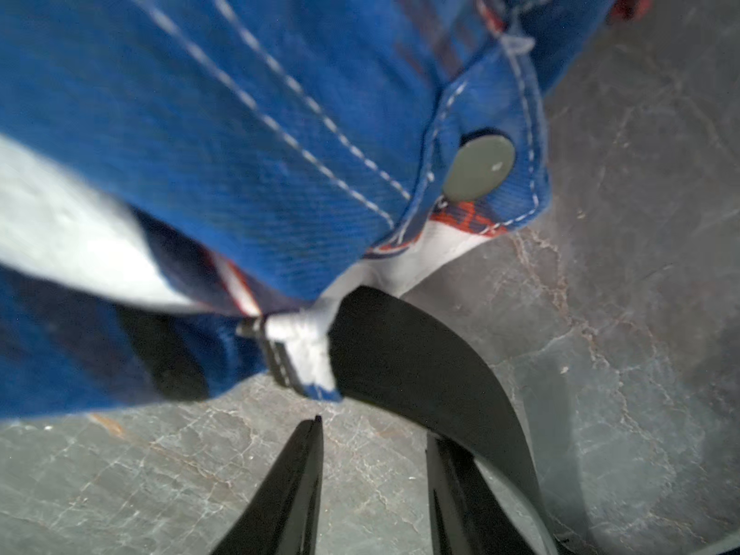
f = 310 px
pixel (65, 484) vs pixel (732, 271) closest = pixel (732, 271)
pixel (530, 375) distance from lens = 5.2 in
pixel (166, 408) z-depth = 5.0 in
